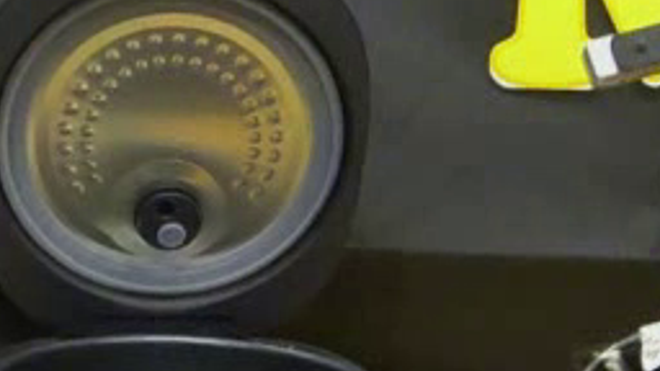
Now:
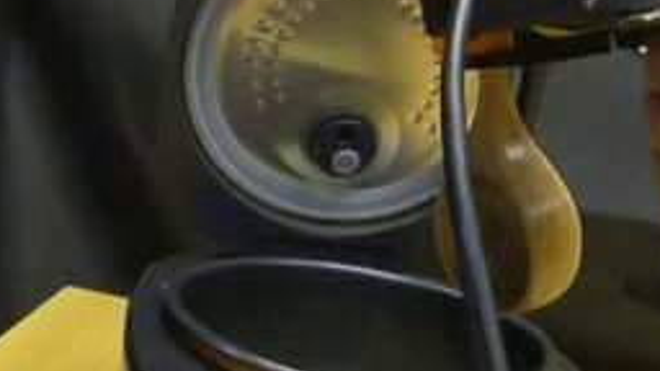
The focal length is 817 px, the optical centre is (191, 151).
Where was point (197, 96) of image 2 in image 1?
[12, 182]
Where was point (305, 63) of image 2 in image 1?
[120, 140]
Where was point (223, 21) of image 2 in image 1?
[29, 106]
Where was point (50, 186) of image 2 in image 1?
out of view
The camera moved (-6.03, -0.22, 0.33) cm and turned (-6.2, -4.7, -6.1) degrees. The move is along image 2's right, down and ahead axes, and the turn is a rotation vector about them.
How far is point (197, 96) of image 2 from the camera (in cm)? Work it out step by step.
Match in image 1: (12, 182)
Lens distortion: too large to triangulate
Depth ~ 43.7 cm
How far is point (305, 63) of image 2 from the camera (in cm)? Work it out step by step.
Match in image 1: (120, 140)
Lens distortion: too large to triangulate
Depth ~ 43.8 cm
